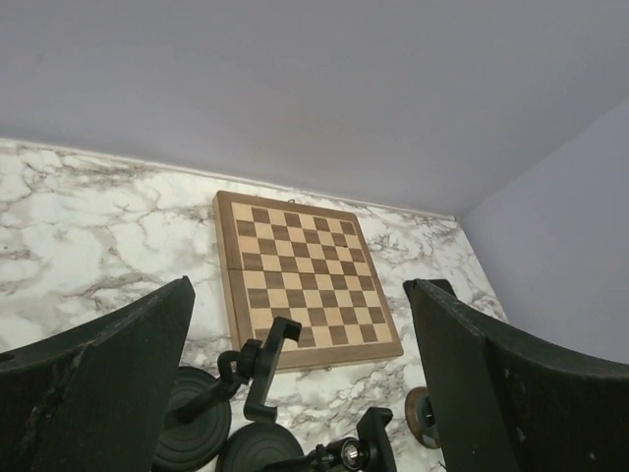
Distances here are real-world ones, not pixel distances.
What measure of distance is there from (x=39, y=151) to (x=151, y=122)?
14.8cm

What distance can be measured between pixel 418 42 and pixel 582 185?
0.563 m

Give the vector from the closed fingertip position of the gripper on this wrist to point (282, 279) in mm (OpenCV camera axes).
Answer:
(-46, 40, 433)

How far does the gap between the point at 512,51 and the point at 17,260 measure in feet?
2.447

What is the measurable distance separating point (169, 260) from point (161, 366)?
1.425ft

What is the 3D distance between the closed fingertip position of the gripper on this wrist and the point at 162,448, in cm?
34.9

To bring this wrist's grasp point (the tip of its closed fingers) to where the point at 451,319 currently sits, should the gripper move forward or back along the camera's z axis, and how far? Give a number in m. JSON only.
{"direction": "back", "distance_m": 0.045}

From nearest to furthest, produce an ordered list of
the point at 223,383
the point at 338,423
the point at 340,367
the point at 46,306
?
the point at 223,383, the point at 46,306, the point at 338,423, the point at 340,367

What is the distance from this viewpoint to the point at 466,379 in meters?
0.094

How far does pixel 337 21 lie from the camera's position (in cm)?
48.7

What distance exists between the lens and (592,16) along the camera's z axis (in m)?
0.589

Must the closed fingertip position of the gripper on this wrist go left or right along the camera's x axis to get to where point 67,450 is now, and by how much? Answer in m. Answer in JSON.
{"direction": "left", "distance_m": 0.044}

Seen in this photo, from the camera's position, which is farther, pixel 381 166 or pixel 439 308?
pixel 381 166

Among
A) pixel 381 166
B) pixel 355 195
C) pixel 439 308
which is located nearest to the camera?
pixel 439 308

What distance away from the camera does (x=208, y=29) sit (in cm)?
45.3

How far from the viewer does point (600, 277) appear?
809mm

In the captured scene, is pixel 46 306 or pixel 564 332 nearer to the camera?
pixel 46 306

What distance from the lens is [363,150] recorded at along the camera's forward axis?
0.723 m

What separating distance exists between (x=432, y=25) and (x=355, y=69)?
119 mm

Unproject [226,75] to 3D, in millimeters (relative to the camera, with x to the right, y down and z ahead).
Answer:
(-121, -221, 512)

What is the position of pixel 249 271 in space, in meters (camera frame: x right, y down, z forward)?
(-0.098, 0.045, 0.556)

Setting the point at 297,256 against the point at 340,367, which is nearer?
the point at 340,367

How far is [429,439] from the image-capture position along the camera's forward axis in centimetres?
57.4

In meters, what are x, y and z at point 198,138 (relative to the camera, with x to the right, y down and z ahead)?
(-0.184, -0.158, 0.593)

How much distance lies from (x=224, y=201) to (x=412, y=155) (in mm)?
394

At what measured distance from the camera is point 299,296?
582 millimetres

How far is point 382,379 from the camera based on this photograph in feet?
2.023
